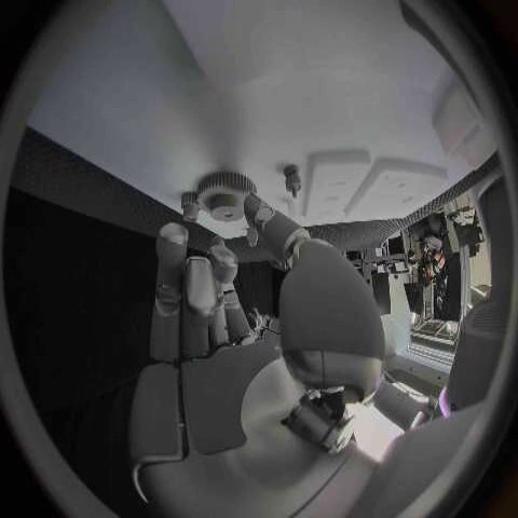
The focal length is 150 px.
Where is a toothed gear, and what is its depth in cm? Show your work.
Location: (221, 194)
Opposite edges: (212, 216), (235, 173)
Size in pixels = √((235 - 212)² + (216 - 173)²) = 49 px
Real size ≈ 4.1 cm
Depth = focal length × real size / size in pixels = 150 × 4.1 / 49 = 12.6 cm
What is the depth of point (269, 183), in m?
0.14
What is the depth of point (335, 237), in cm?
35.1
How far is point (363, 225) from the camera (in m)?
0.25
